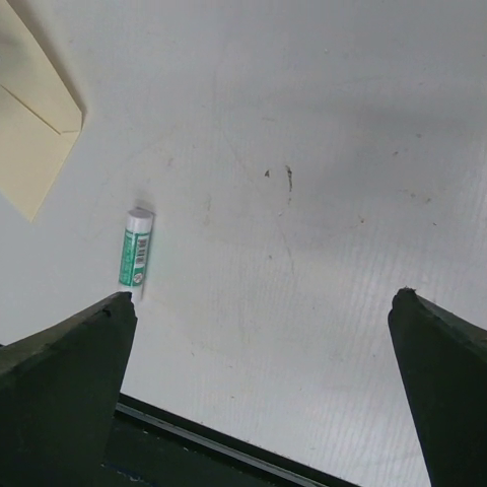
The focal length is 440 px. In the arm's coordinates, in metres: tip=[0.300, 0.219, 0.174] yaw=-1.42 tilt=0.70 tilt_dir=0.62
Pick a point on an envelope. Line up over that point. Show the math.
Envelope: pixel (15, 137)
Going straight down, the gripper lands at: (348, 215)
Gap right in the image ≈ -0.291 m
Gap up in the image ≈ 0.048 m
Image right, in the arm's axes = (cos(yaw), sin(yaw)) = (cos(-1.42), sin(-1.42)) = (0.150, -0.989)
Image up, in the arm's axes = (-sin(yaw), cos(yaw)) = (0.989, 0.150)
Move = gap right · image right + gap up · image up = -0.291 · (0.150, -0.989) + 0.048 · (0.989, 0.150) = (0.004, 0.295) m
Target = tip + move = (0.300, 0.219) + (0.004, 0.295) = (0.304, 0.514) m
Distance to move = √(0.004² + 0.295²) = 0.295 m
Already lined up (within 0.02 m)? 0.295 ≥ 0.02, so no
